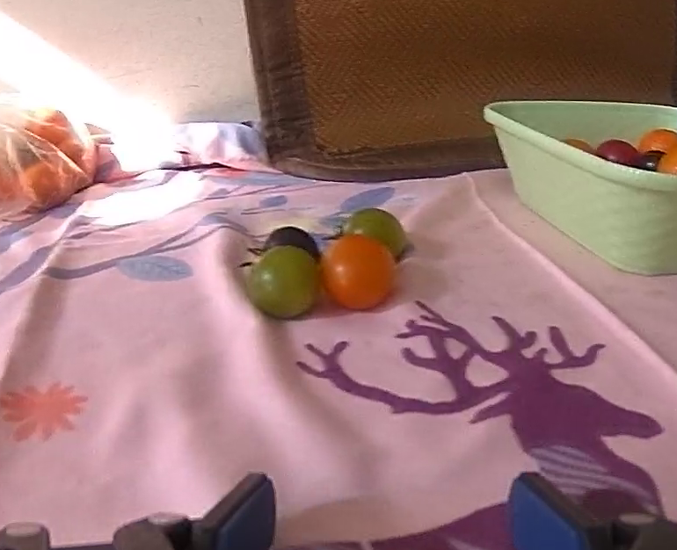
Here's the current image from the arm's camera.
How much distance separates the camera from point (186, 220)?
36.0cm.
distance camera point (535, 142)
It's about 30.7cm away.
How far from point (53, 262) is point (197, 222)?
That's roughly 8.2cm.
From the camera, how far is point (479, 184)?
I'd estimate 39.6cm.
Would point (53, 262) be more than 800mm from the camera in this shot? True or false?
false
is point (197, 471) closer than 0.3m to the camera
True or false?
true
